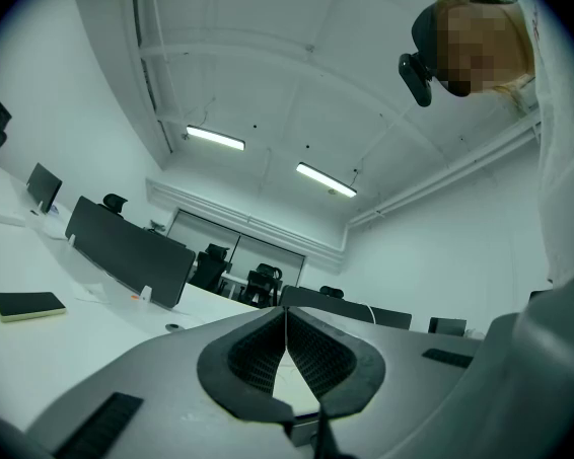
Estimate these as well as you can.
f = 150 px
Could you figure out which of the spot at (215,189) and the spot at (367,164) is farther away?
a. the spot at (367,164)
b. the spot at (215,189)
b. the spot at (215,189)
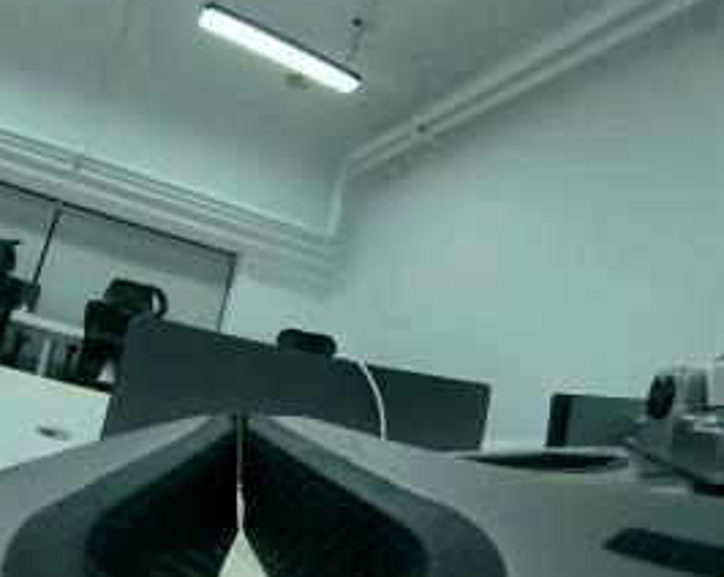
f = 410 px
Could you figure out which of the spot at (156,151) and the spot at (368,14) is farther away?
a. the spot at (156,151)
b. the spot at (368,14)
a. the spot at (156,151)
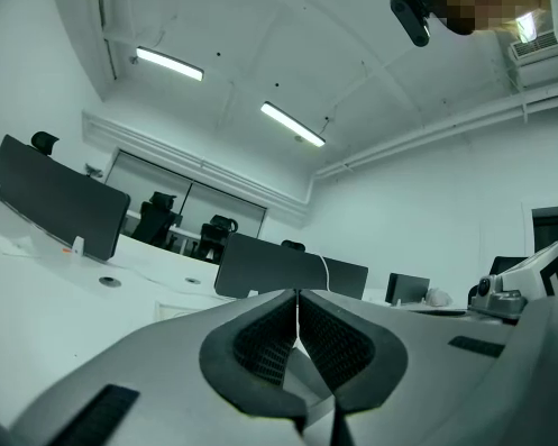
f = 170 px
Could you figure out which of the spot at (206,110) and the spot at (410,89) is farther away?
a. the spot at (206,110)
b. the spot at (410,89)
a. the spot at (206,110)
